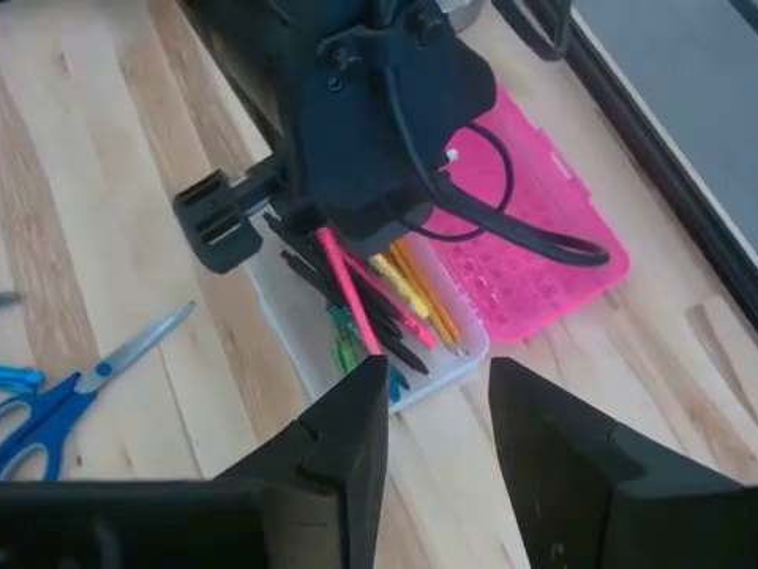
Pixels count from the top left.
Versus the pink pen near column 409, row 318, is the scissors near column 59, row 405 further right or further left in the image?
left

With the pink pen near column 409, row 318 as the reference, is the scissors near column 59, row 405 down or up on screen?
down

